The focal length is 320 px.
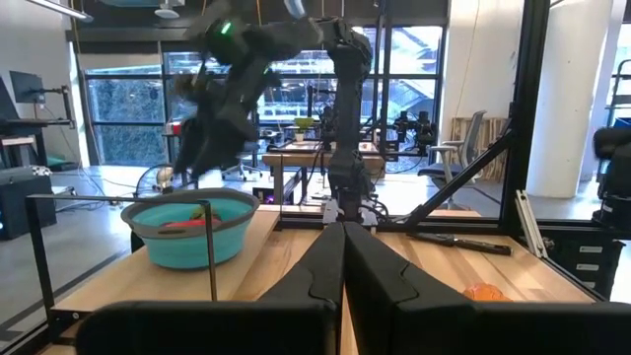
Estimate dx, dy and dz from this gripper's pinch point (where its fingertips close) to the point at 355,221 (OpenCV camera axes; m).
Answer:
(0.077, 0.076, 0.636)

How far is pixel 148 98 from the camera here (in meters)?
4.531

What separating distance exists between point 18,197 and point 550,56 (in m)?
5.566

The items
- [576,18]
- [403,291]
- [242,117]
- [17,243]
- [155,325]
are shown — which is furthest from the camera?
[576,18]

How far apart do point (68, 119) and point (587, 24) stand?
6159 mm

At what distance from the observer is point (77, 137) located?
4.421m

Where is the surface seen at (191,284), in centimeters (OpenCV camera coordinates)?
(-16.5, 13.6, 41.6)

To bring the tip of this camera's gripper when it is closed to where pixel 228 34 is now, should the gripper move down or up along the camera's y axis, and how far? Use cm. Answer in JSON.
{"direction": "up", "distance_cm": 21.1}

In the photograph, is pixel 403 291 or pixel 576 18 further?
pixel 576 18

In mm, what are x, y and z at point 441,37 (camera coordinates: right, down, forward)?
(1619, -1872, 4161)

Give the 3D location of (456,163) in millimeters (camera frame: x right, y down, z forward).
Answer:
(1497, -188, 3424)

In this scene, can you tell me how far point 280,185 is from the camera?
7.289 ft

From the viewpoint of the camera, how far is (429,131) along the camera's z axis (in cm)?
238.3

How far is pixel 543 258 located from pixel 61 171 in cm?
545.3

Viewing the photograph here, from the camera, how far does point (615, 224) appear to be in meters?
0.704

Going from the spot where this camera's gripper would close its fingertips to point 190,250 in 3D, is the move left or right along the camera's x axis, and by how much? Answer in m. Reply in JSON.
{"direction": "left", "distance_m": 0.180}

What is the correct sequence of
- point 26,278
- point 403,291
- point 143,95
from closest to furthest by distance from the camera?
point 403,291
point 26,278
point 143,95

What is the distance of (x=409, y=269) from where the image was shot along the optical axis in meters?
0.071

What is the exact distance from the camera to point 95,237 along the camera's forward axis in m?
2.881

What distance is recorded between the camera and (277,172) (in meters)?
2.177

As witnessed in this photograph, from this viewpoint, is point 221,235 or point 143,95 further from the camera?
point 143,95

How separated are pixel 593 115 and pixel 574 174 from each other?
75.4 centimetres

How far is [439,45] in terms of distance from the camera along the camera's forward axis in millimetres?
4182

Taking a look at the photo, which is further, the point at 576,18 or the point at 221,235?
the point at 576,18

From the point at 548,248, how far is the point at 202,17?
2.690 feet

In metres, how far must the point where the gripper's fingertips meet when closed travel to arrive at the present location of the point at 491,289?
0.386

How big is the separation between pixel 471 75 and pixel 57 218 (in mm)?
5047
